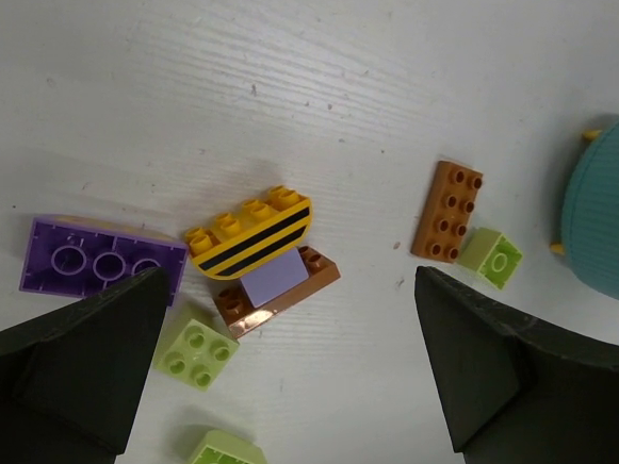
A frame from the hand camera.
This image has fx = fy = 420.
- which is deeper the point at <378, 302> or the point at <127, 115>
- The point at <378, 302>.
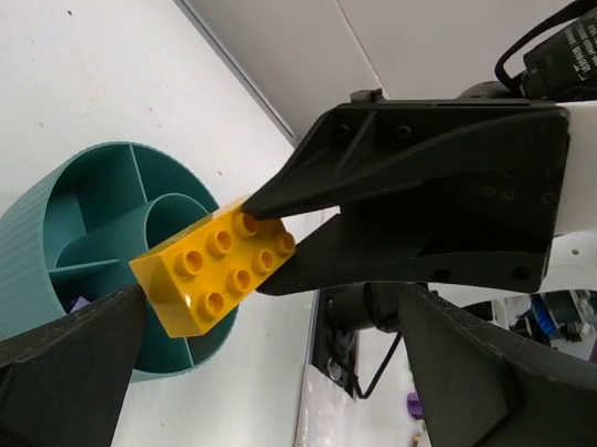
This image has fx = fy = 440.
- which is deeper the point at <183, 276> or the point at <46, 276>
- The point at <46, 276>.
